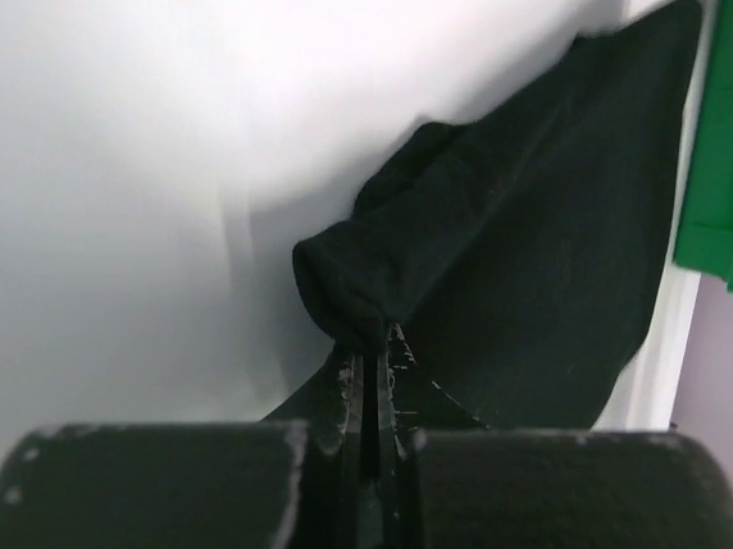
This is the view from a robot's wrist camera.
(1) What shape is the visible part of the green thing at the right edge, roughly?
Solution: It looks like a long strip with mostly straight sides.
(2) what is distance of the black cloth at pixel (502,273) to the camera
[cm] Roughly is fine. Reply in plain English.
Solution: About 21 cm from the camera.
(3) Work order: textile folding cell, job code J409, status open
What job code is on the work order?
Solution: The job code is J409.
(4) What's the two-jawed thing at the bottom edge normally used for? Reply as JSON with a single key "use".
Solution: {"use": "gripping and picking up objects"}
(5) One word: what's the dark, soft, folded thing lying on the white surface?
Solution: Cloth
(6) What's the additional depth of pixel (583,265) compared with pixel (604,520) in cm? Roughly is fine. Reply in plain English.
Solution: About 24 cm further away.
